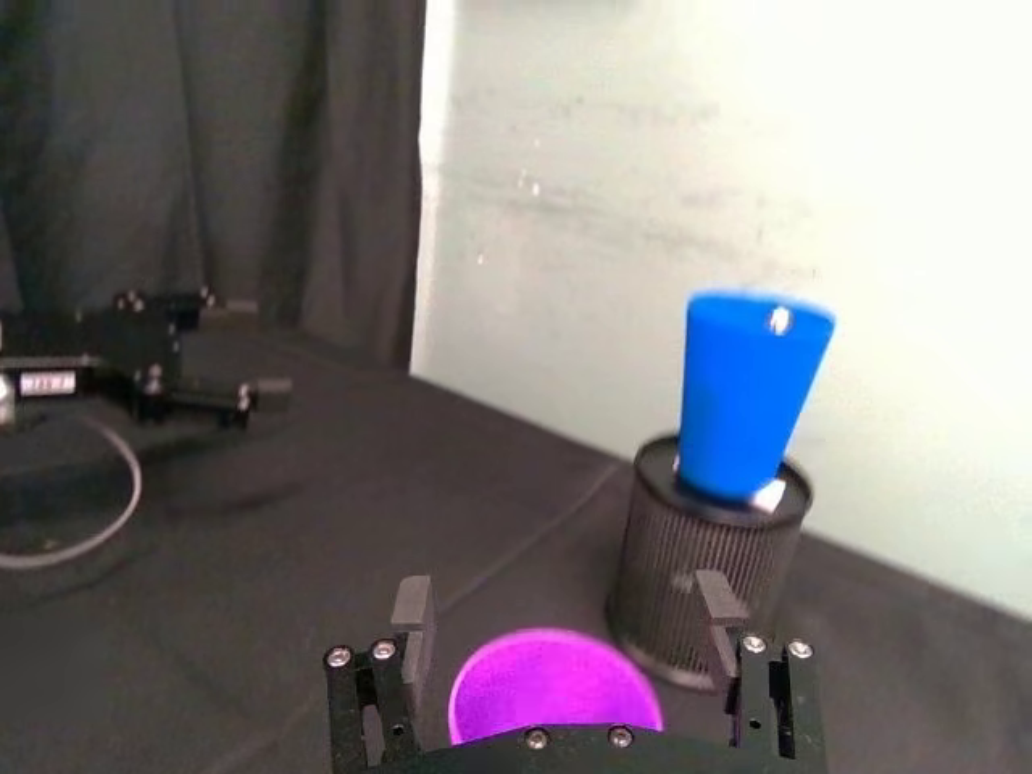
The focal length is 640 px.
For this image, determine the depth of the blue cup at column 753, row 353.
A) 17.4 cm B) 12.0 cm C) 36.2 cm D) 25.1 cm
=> D
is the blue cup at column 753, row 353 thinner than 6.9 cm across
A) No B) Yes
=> B
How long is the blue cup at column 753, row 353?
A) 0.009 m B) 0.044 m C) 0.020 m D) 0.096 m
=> D
